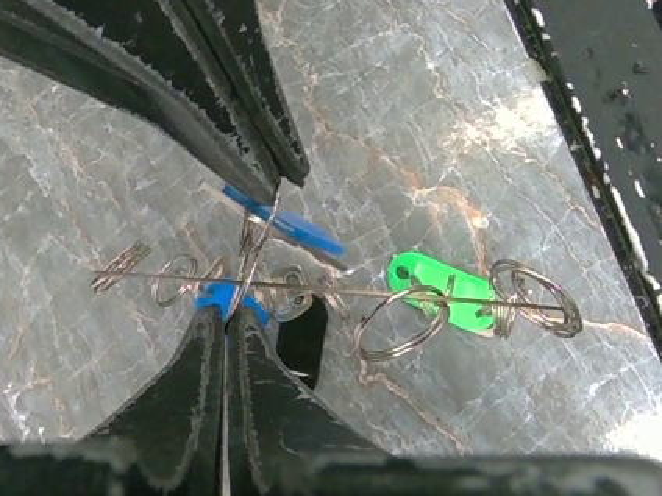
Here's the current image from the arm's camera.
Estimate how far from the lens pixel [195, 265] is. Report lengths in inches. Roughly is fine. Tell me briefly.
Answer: The range from the camera to pixel [195, 265] is 13 inches.
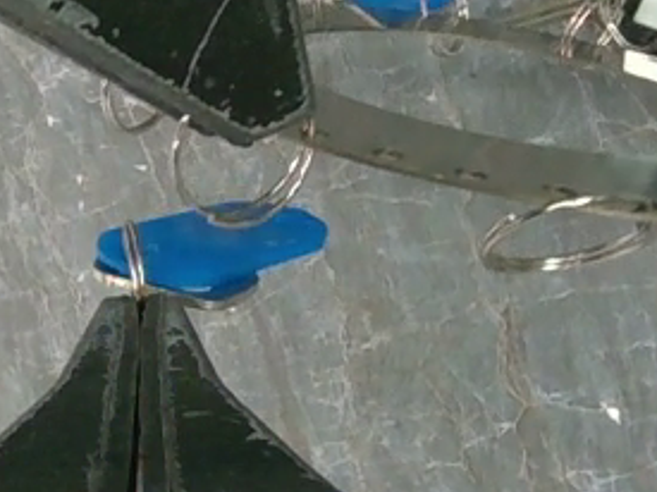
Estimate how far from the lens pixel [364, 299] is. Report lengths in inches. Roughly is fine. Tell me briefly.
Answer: The range from the camera to pixel [364, 299] is 14 inches.
